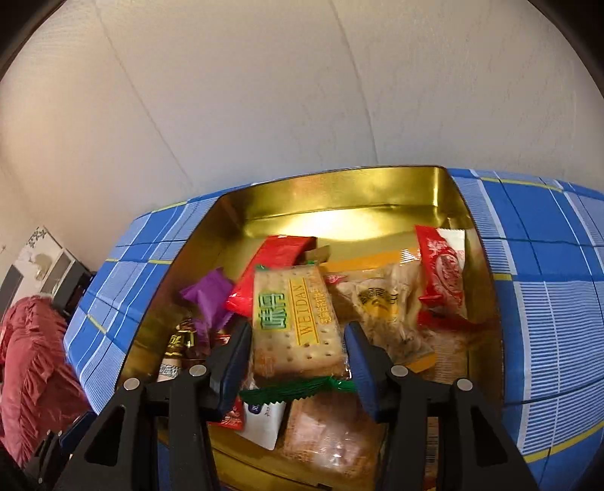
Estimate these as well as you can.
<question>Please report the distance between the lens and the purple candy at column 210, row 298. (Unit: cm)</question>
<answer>About 20.9 cm.</answer>
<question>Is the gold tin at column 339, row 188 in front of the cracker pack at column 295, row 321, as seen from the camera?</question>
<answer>No.</answer>
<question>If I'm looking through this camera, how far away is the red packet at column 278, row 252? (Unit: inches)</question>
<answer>About 9.2 in.</answer>
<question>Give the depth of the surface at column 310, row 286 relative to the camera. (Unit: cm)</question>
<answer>About 13.7 cm.</answer>
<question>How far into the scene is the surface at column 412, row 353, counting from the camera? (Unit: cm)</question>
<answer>About 11.3 cm.</answer>
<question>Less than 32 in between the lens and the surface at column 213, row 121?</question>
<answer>Yes.</answer>
